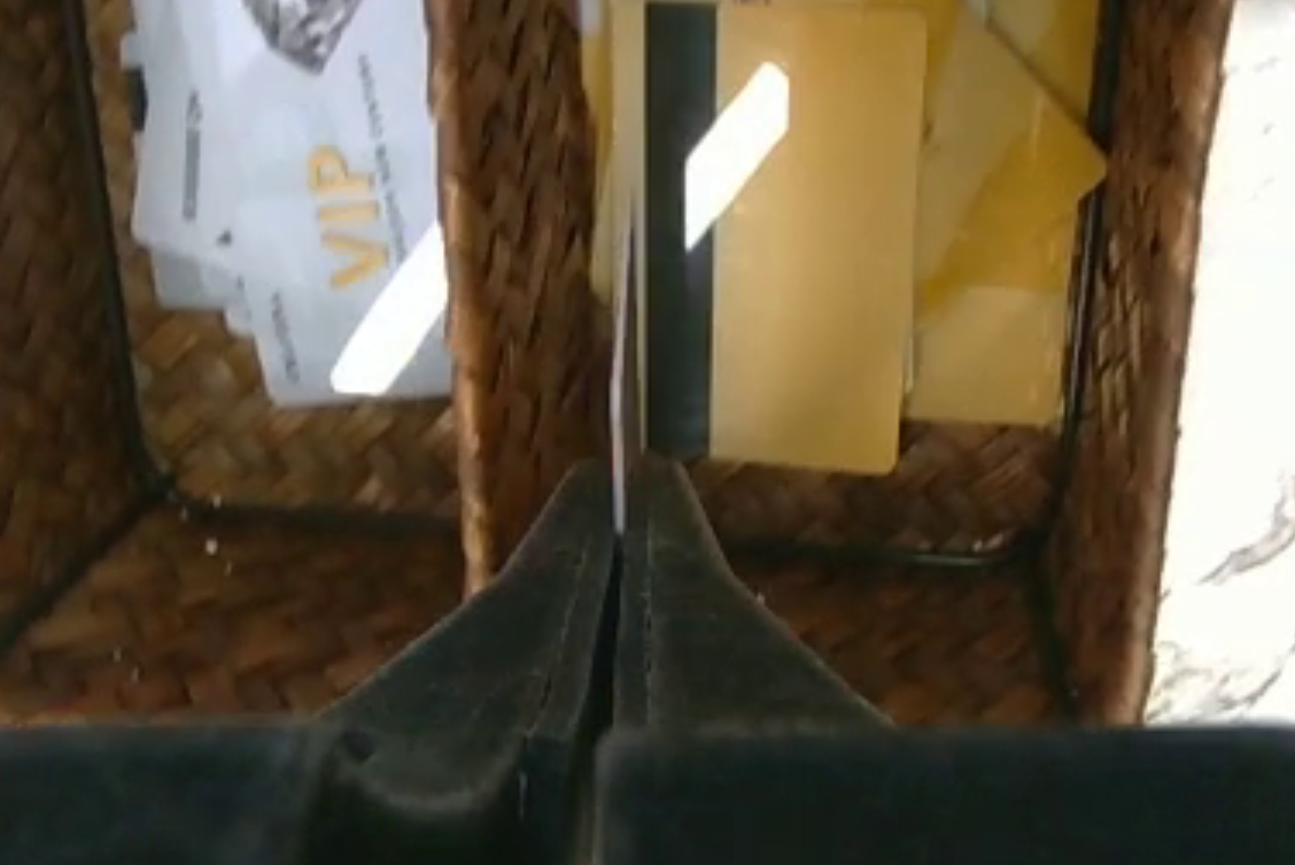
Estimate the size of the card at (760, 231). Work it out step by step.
Actual span ~ 8.4 cm
Edge pixels: (750, 459), (771, 5)
Apparent span = sqrt((771 - 750)**2 + (459 - 5)**2) = 454 px
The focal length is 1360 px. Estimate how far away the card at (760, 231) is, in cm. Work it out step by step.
Distance from the camera = focal length * actual span / apparent span = 1360 * 8.4 / 454 = 25.2 cm
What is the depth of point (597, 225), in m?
0.242
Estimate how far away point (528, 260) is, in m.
0.205
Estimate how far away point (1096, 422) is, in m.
0.221
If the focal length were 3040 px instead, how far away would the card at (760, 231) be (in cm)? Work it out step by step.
Distance from the camera = focal length * actual span / apparent span = 3040 * 8.4 / 454 = 56.2 cm
